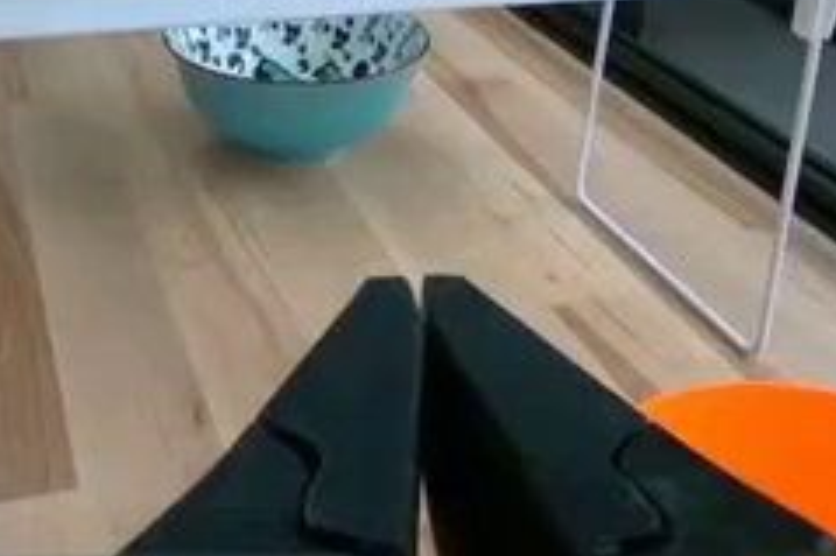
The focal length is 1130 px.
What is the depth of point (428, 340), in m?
0.09
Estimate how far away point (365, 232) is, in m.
0.47
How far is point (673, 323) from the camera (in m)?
0.42
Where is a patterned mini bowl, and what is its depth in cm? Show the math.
Pixel: (292, 85)
Edges: (187, 97), (410, 83)
Apparent span = √((410 − 187)² + (97 − 83)²) = 223 px
True span ≈ 9.8 cm
Depth = focal length × true span / apparent span = 1130 × 9.8 / 223 = 49.7 cm
